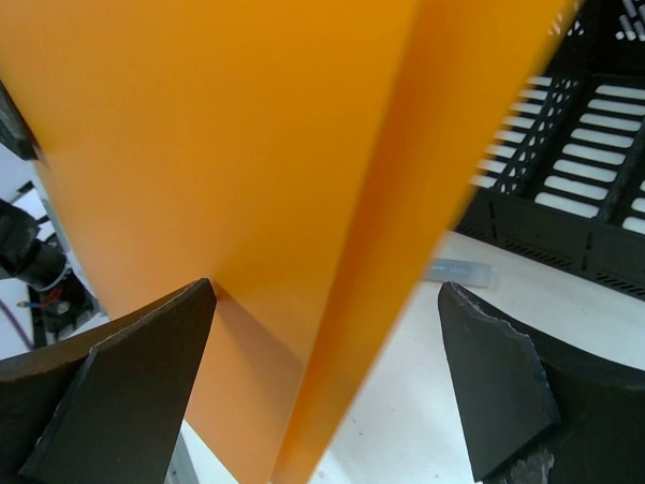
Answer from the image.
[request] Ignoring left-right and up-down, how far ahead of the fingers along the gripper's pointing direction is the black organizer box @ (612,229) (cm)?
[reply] About 11.9cm, forward only.
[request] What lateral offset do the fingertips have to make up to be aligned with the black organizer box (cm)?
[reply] 20.0cm to the right, roughly.
